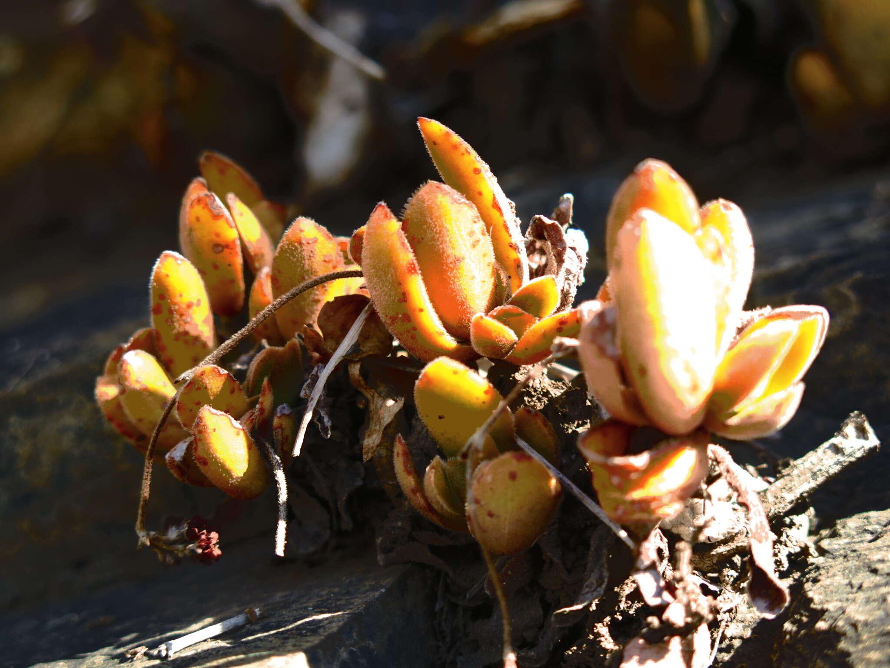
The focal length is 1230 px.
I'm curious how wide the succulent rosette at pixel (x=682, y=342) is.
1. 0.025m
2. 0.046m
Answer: 1.
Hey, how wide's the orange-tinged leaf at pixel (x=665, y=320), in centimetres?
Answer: 1.0cm
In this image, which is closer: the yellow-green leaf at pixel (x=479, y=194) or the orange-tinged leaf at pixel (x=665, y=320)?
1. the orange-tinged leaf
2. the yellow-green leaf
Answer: 1.
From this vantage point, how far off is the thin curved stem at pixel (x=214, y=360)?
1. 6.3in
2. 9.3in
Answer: 1.
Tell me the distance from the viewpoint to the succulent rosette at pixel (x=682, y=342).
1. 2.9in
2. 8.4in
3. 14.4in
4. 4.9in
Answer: 4.
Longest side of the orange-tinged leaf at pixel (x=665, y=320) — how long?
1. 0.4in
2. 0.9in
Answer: 2.
